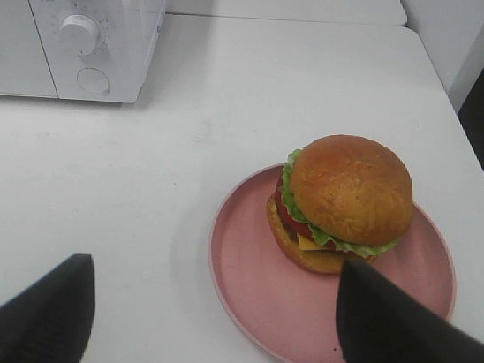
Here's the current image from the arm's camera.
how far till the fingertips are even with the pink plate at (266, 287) Roughly 8.4in ahead of the tips.
